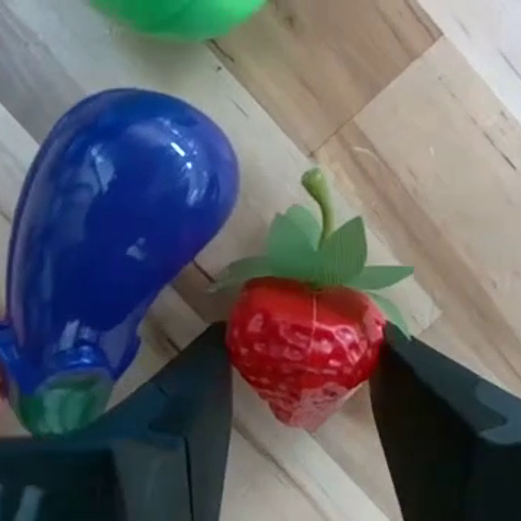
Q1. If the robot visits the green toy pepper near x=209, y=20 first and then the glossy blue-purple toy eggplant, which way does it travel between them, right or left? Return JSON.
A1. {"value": "left"}

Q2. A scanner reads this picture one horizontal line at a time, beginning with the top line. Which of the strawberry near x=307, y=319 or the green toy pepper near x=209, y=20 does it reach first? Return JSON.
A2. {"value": "the green toy pepper"}

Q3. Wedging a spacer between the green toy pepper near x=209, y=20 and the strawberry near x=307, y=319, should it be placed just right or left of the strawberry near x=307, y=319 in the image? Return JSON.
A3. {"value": "left"}

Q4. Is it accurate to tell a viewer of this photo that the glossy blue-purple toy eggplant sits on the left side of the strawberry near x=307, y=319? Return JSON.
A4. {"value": "yes"}

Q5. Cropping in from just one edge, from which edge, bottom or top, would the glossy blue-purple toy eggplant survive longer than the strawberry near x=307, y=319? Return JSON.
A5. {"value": "bottom"}

